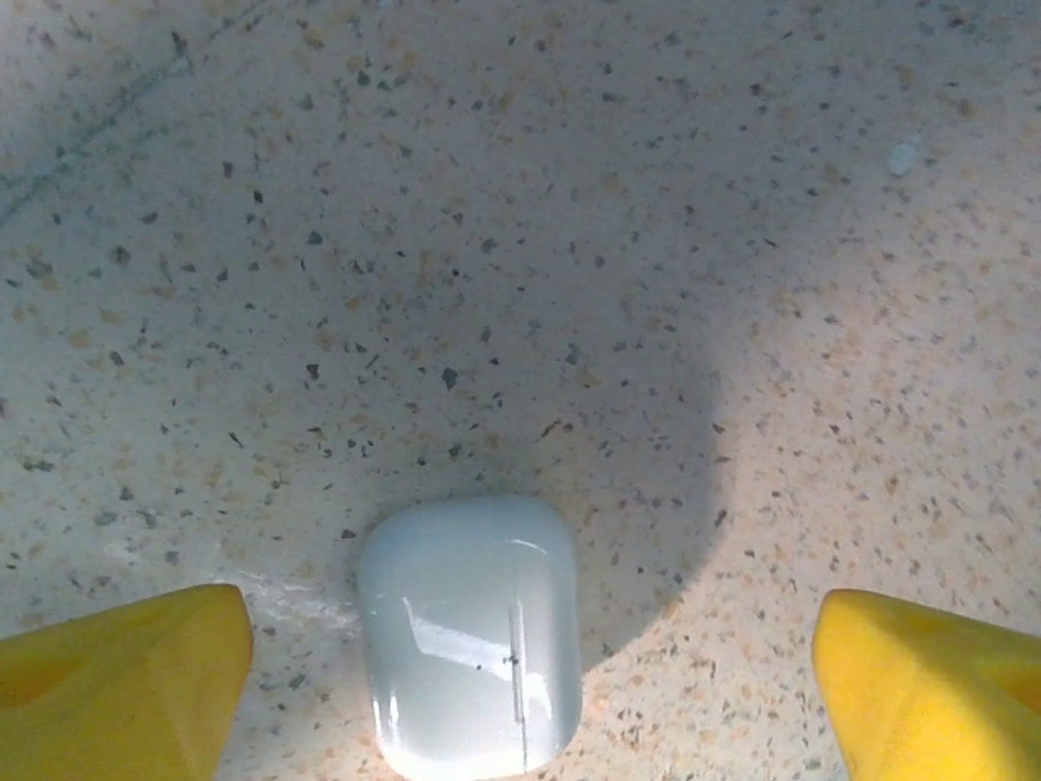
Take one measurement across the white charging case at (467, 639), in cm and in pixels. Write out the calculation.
Actual size ≈ 4.3 cm
Endpoints: (366, 650), (578, 629)
Apparent size = √((578 − 366)² + (650 − 629)²) = 213 px
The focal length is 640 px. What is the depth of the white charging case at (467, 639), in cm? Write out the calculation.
Depth = focal length × actual size / apparent size = 640 × 4.3 / 213 = 12.9 cm
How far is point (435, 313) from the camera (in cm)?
13.2
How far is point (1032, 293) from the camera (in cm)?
15.9
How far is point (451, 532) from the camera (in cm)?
12.1
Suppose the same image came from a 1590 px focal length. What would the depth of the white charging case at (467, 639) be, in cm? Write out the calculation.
Depth = focal length × actual size / apparent size = 1590 × 4.3 / 213 = 32.1 cm
